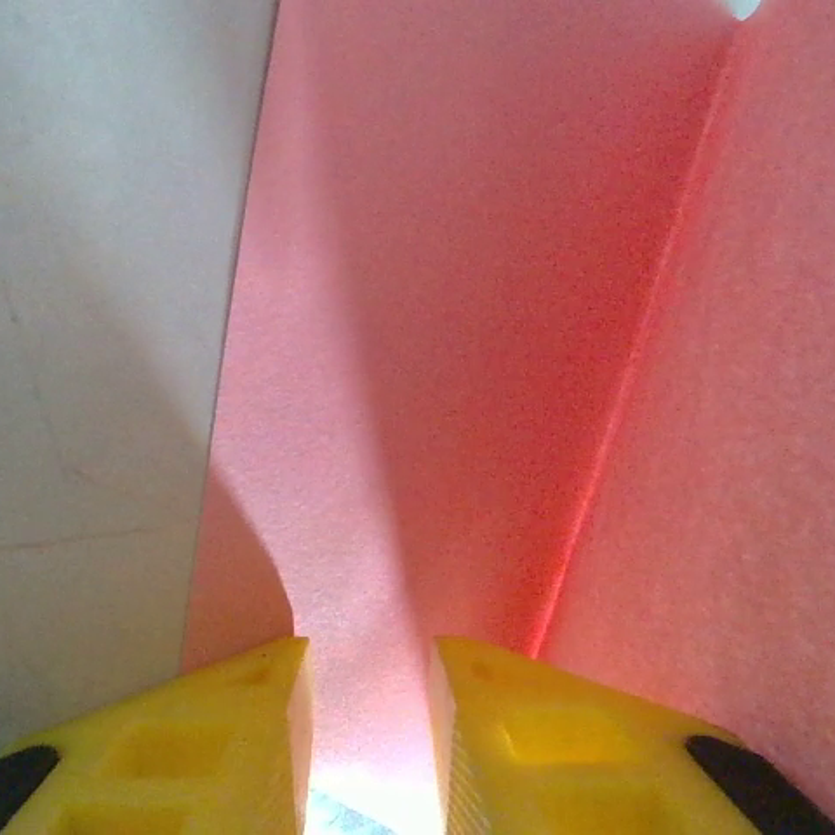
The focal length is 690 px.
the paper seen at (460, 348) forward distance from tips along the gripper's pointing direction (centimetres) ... 2
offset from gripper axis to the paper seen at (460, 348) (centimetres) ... right by 1, then up by 4
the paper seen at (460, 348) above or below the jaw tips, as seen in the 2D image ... above
